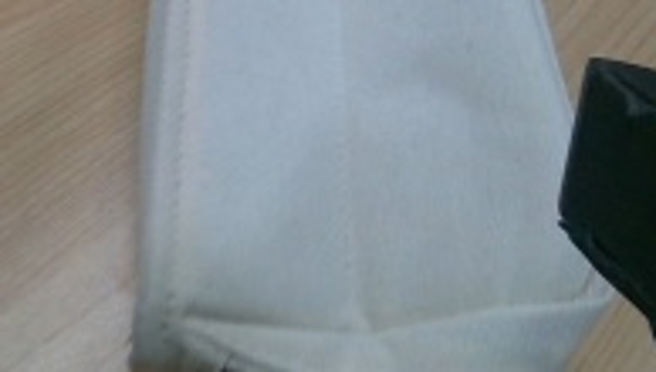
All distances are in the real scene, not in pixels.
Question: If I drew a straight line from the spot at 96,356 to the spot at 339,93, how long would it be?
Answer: I get 84mm.

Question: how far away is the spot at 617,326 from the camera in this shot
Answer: It's 205mm away.

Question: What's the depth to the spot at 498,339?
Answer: About 151mm from the camera.

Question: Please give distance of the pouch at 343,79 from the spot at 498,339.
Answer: Roughly 65mm in a straight line.

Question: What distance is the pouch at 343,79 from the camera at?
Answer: Around 171mm.

